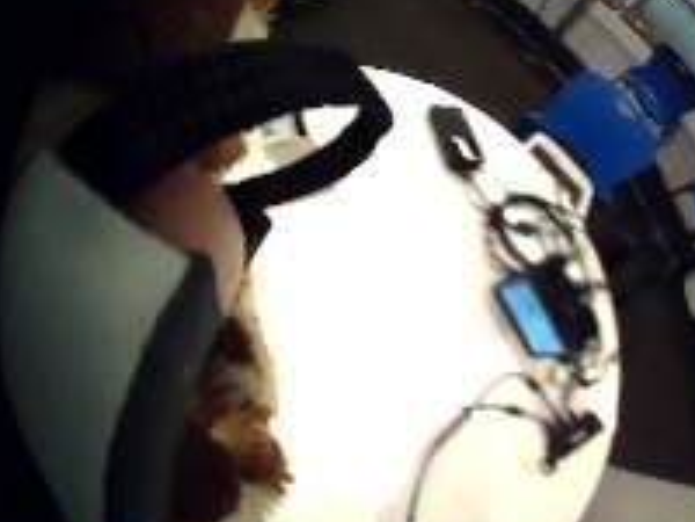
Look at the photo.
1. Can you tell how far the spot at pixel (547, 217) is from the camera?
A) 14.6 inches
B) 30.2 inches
A)
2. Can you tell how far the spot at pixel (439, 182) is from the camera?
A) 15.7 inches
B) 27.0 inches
A)
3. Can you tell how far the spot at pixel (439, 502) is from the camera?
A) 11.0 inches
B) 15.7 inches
A)
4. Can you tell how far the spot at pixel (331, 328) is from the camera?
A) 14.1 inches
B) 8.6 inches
A)
